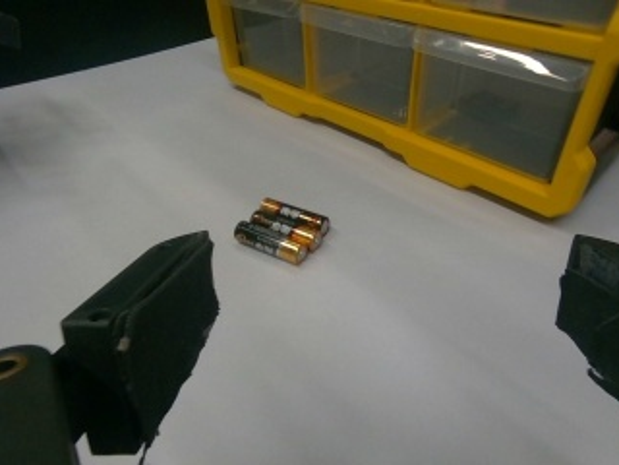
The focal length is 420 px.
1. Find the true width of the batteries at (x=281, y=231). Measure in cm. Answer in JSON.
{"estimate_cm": 5.2}
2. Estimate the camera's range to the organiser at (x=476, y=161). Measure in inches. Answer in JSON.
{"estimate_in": 12.2}
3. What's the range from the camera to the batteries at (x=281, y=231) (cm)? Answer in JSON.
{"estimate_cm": 27.1}
